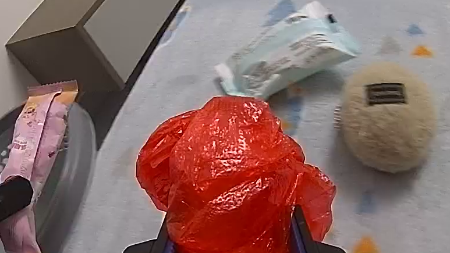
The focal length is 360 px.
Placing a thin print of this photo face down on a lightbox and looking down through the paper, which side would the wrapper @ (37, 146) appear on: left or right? right
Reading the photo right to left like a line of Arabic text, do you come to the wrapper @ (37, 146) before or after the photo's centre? after
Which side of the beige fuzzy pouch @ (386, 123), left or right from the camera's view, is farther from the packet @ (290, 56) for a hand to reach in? right
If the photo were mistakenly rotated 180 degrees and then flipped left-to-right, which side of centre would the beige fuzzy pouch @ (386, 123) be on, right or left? right
